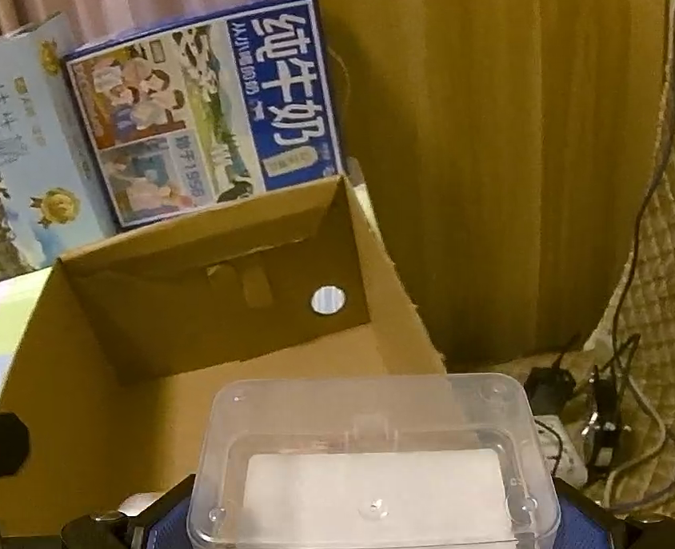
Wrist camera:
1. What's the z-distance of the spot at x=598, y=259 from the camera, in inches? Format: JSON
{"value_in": 35.3}
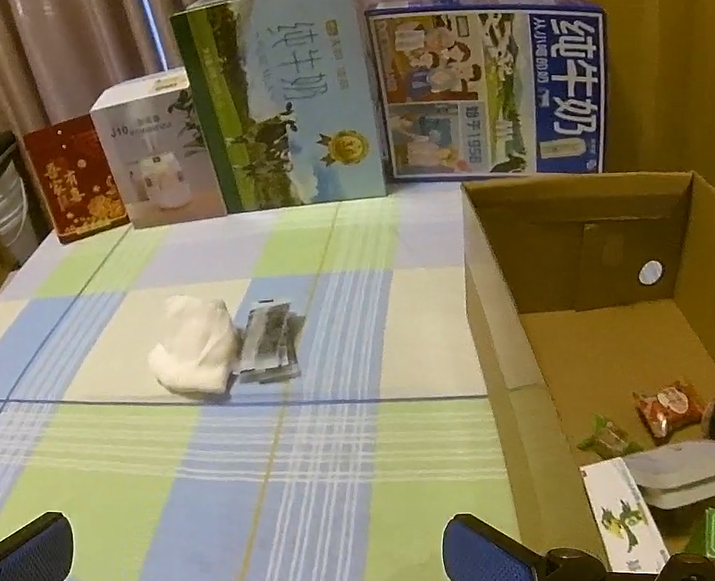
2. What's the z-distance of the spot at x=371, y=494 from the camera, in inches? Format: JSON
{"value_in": 14.2}
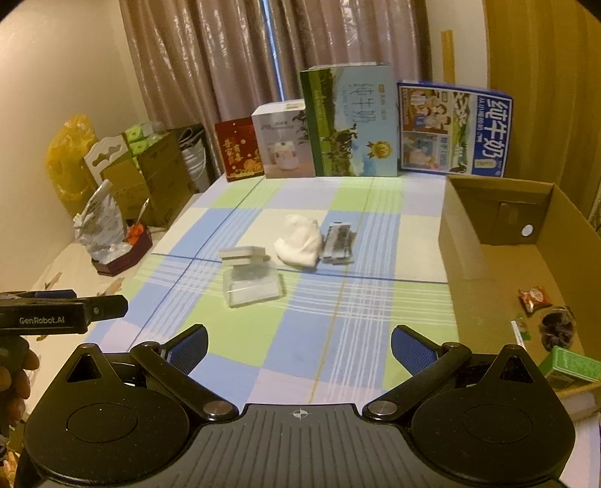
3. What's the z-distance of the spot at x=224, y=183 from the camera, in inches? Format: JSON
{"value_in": 29.1}
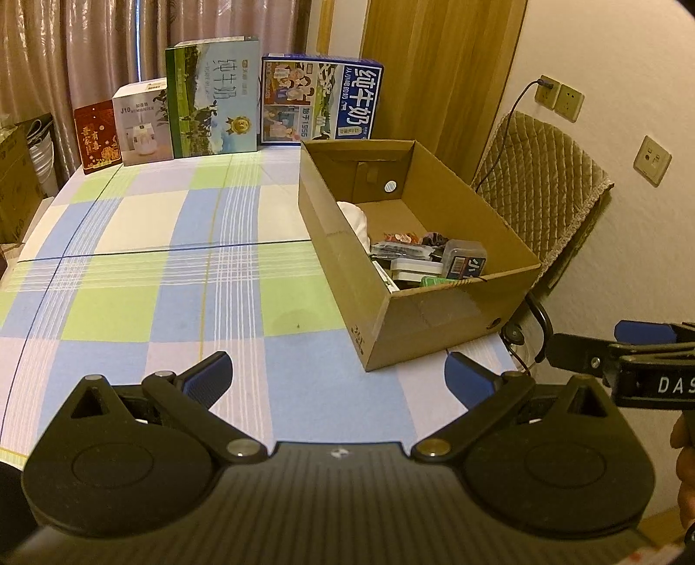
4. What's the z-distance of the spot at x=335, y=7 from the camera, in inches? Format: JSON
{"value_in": 31.8}
